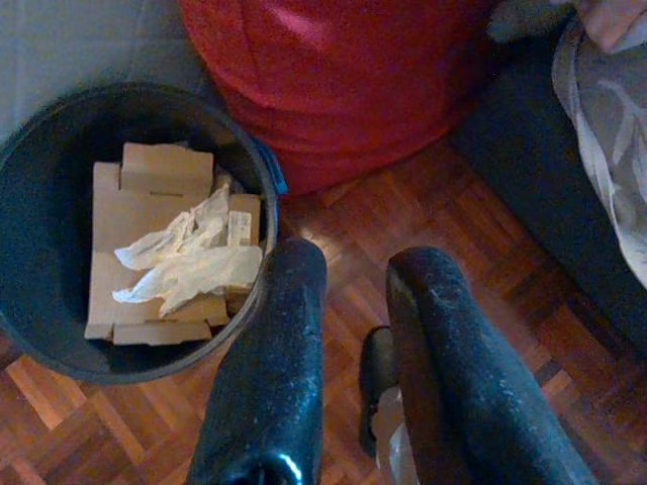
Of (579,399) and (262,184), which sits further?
(579,399)

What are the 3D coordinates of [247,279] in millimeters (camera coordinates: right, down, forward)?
(-88, 42, 473)

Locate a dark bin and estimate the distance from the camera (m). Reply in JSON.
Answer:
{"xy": [258, 183], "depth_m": 0.497}

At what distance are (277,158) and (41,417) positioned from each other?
1.889ft

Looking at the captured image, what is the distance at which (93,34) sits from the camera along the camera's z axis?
373 millimetres

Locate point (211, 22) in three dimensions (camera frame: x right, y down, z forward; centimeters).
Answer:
(-9.2, -18.4, 33.5)

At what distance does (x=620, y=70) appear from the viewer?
363 mm

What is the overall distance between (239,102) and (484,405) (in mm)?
438

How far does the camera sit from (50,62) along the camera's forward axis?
0.366 meters

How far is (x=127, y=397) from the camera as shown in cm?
65.2

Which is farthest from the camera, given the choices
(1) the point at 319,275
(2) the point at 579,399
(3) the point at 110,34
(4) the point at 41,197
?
(2) the point at 579,399

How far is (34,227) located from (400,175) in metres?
0.515

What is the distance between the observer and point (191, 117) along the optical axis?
18.24 inches

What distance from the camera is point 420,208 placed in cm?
67.2

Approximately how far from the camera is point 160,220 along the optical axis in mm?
512

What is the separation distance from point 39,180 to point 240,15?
286mm

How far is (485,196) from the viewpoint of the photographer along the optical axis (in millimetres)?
671
